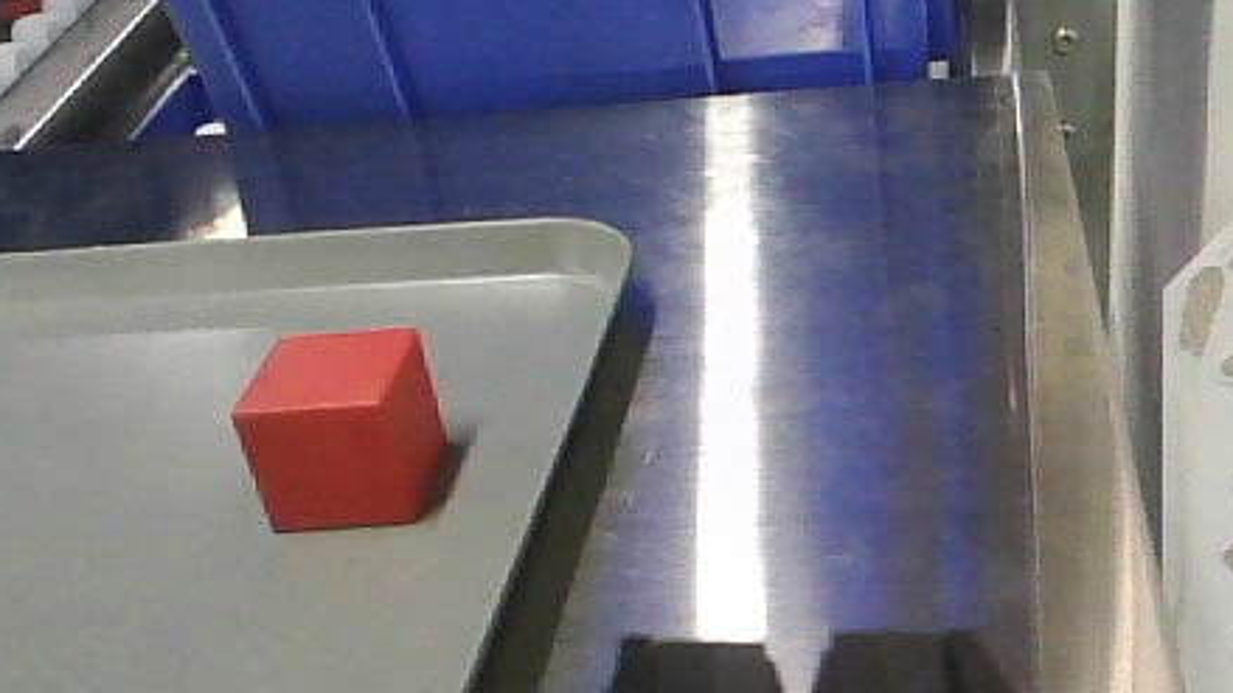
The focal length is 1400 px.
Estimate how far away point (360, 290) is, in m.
0.45
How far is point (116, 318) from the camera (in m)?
0.45
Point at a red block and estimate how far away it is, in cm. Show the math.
Location: (338, 416)
Edges: (241, 436), (443, 423)
Apparent span = √((443 - 241)² + (436 - 423)²) = 202 px
Actual span ≈ 4.8 cm
Depth = focal length · actual span / apparent span = 1400 · 4.8 / 202 = 33.3 cm
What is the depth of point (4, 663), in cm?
32.1
